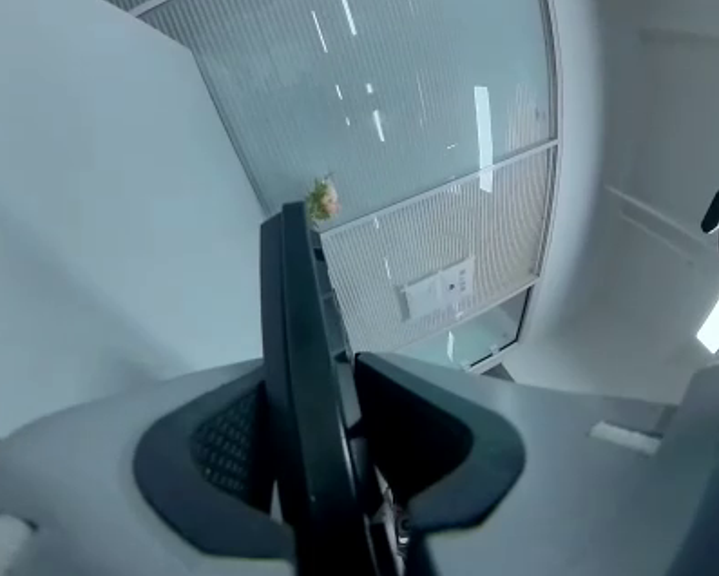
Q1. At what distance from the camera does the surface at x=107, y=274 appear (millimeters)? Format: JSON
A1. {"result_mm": 190}

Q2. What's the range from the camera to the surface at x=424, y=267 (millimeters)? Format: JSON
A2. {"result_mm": 1556}

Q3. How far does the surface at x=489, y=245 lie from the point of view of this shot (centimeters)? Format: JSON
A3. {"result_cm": 162.0}

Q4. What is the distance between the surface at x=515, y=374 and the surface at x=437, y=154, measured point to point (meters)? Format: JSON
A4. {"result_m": 2.525}

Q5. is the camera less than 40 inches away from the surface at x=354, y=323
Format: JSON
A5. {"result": false}

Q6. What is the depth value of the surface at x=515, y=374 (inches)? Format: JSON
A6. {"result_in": 106.9}

